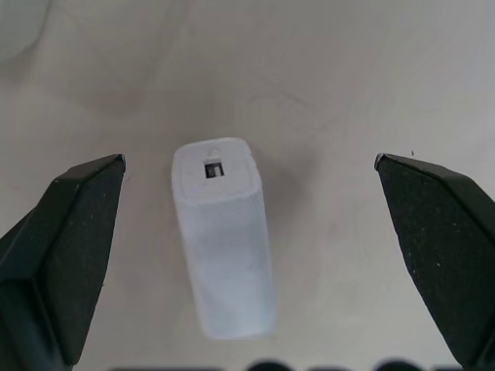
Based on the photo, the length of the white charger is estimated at 59 mm.
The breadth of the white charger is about 23 mm.
